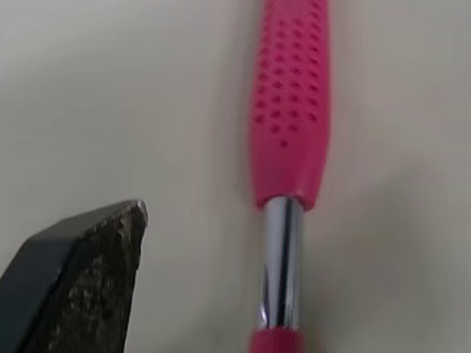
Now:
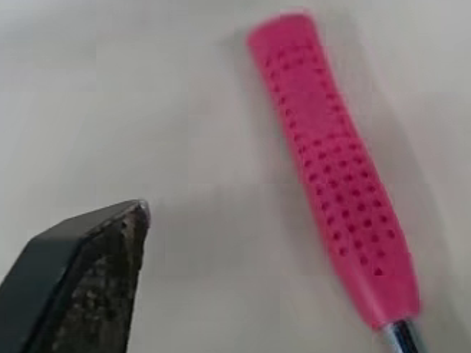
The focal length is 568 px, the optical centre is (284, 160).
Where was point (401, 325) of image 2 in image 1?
moved
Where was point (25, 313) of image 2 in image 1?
on the gripper
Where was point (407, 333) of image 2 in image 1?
moved
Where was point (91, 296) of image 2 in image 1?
on the gripper
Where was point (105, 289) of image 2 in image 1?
on the gripper
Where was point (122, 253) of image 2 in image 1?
on the gripper
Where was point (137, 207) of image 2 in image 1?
on the gripper
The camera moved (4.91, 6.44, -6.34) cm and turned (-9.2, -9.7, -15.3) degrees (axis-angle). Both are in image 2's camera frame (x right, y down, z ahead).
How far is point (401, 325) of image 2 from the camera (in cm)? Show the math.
Match in image 1: it moved, so can't triangulate
Depth by eye ≈ 14.4 cm
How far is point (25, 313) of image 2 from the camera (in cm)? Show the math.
Match in image 1: it moves with the camera, so can't triangulate
Depth by eye ≈ 6.1 cm
